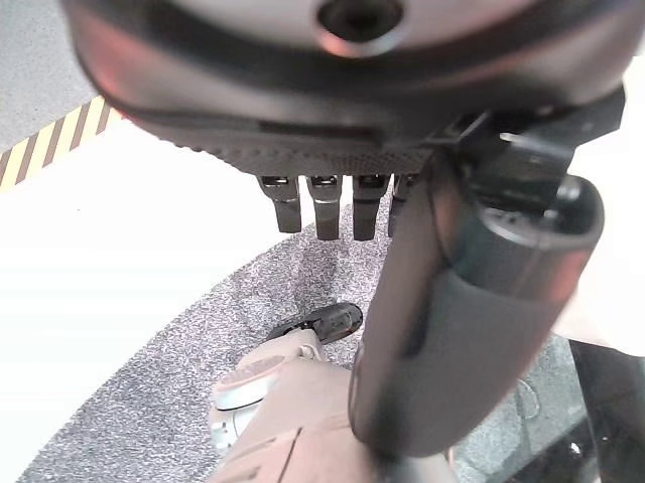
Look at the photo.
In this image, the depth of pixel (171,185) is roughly 588 mm.
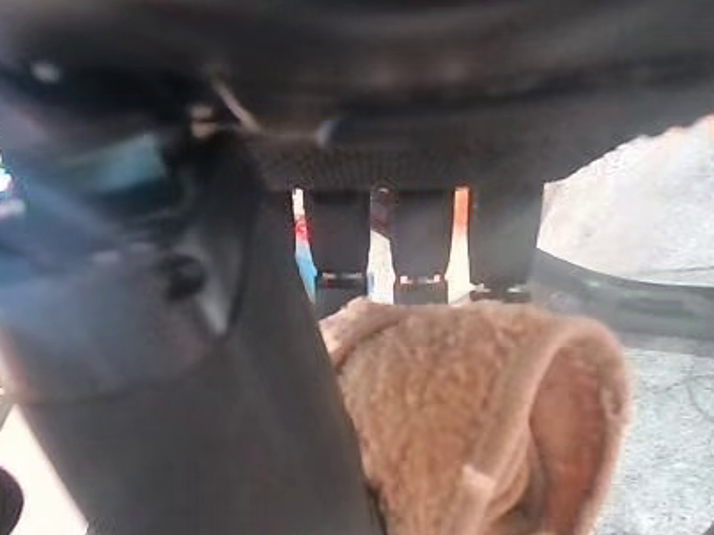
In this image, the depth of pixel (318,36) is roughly 49 mm.
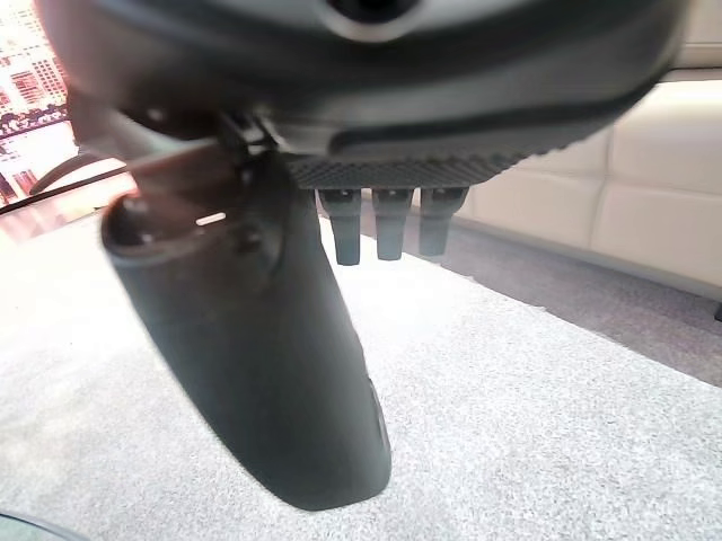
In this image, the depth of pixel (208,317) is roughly 57 mm.
